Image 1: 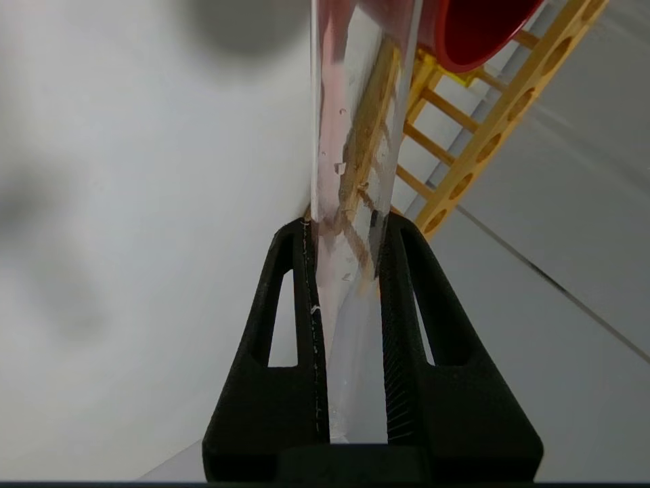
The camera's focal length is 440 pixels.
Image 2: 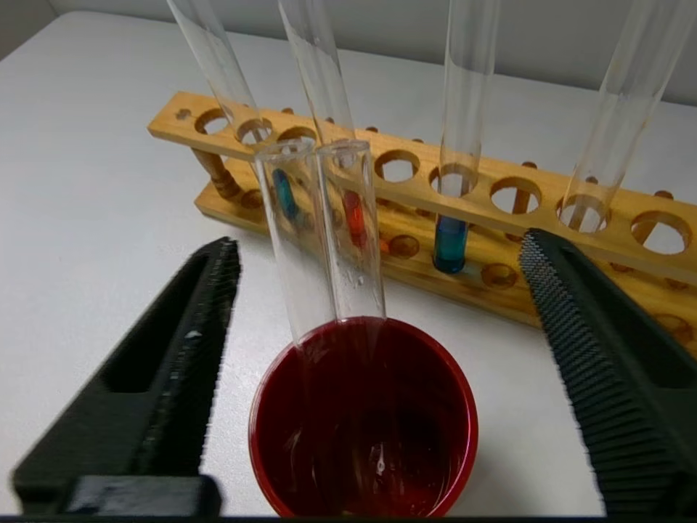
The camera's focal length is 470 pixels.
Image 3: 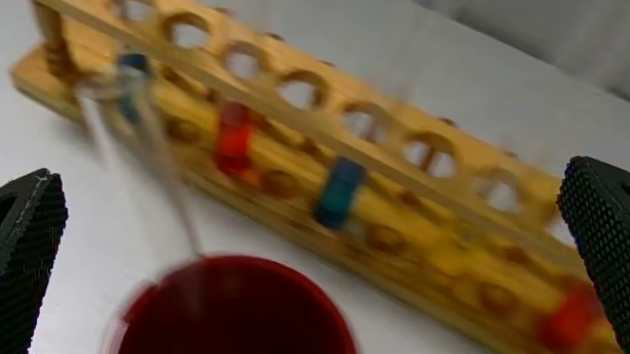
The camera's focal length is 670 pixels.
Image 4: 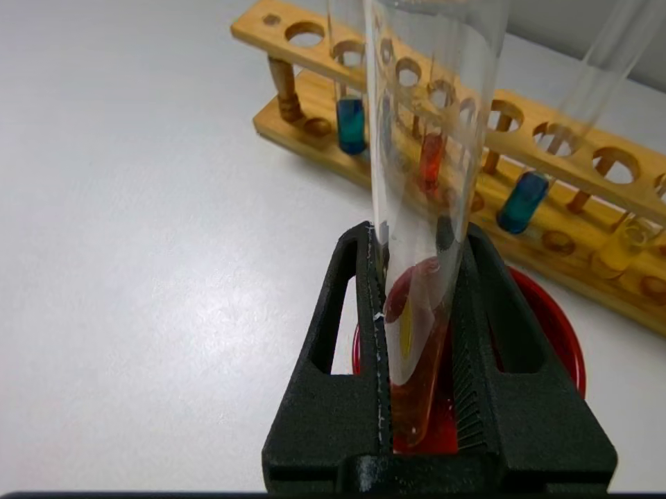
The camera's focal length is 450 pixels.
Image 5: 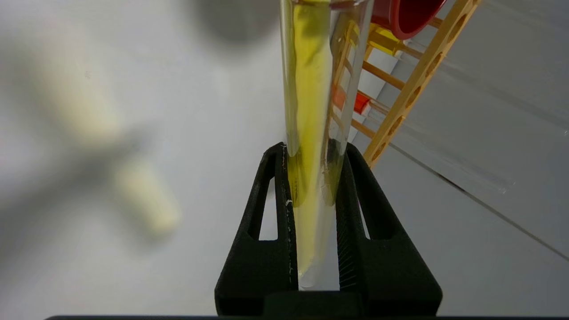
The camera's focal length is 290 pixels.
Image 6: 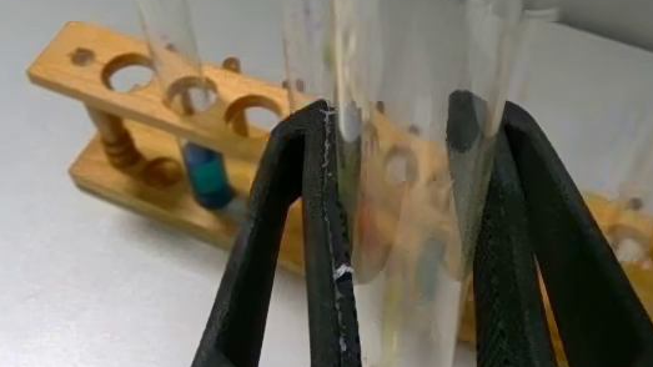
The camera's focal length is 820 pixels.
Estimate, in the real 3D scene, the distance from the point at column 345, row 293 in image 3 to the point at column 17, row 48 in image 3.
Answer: 23.7cm
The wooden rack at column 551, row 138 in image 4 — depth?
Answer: 20.8cm
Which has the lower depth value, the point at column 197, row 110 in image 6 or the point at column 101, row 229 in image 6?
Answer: the point at column 197, row 110 in image 6
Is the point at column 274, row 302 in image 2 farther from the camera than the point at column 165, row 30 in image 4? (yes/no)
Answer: no
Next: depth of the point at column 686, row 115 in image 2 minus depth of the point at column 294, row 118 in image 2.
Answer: 7.6cm
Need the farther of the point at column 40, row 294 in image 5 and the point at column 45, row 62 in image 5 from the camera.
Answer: the point at column 40, row 294 in image 5
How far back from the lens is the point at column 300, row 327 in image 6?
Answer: 36.1cm
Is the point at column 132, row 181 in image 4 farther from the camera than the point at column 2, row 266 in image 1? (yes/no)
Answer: yes
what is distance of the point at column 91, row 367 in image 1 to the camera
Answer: 28.8cm
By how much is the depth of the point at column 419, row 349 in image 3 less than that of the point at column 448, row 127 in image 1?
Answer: 13.7cm
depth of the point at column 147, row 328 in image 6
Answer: 36.3cm
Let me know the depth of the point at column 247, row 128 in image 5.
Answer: 25.1cm
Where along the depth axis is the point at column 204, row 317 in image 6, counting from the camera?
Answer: 36.7cm
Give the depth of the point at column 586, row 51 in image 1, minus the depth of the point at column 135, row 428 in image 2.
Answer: 33.5cm
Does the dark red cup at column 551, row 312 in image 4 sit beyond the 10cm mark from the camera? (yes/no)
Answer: yes
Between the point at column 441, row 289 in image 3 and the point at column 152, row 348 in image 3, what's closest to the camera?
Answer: the point at column 152, row 348 in image 3
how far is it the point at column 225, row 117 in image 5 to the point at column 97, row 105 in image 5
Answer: 9.3cm
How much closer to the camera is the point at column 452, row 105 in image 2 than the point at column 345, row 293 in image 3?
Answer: 13.8cm
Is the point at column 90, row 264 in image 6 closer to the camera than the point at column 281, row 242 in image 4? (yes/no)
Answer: no
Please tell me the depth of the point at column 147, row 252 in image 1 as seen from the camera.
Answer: 25.2cm
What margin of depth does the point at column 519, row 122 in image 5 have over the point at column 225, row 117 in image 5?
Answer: 15.0cm
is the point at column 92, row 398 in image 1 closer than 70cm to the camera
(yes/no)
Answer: yes
